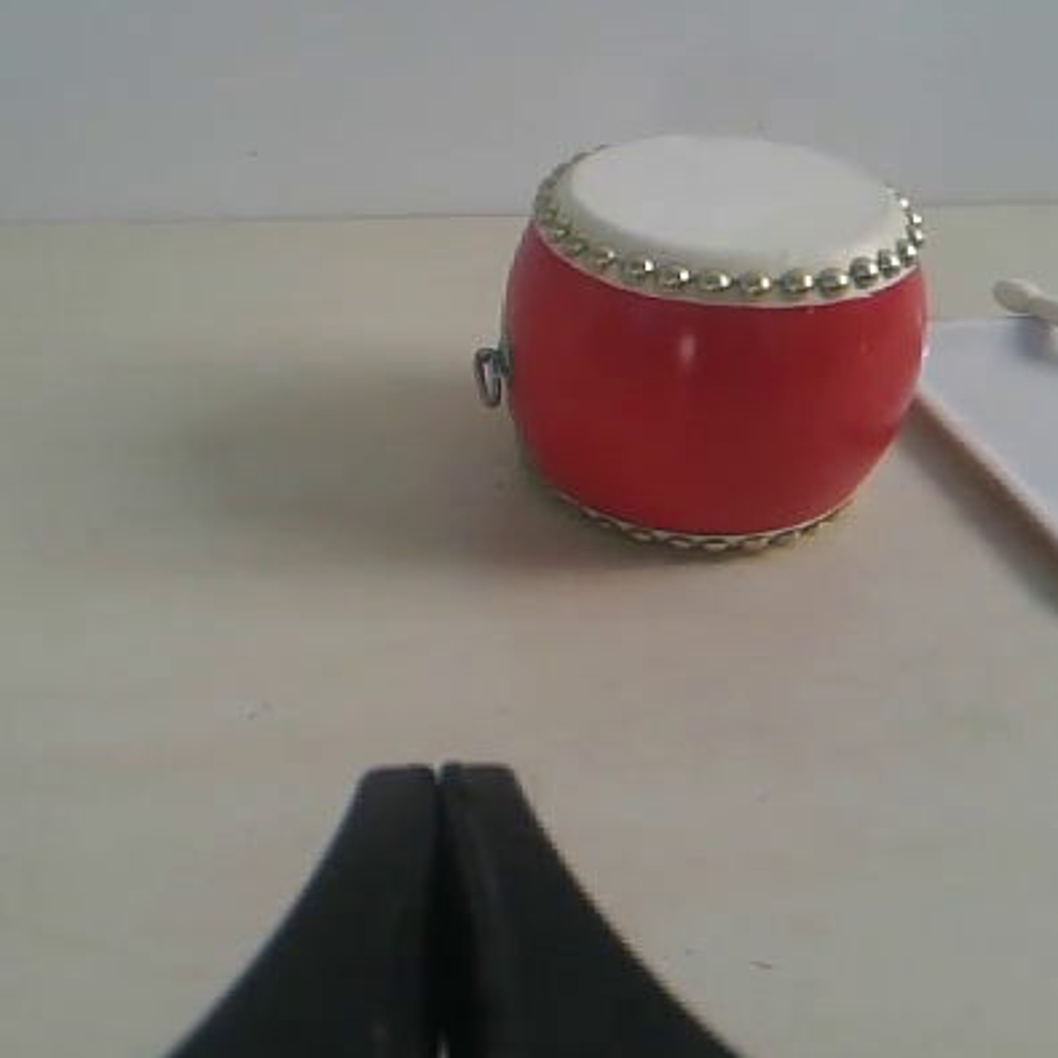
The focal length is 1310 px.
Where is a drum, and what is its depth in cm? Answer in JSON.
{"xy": [705, 368], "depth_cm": 38.7}
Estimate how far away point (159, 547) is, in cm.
43.6
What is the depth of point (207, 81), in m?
0.624
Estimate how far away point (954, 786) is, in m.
0.355
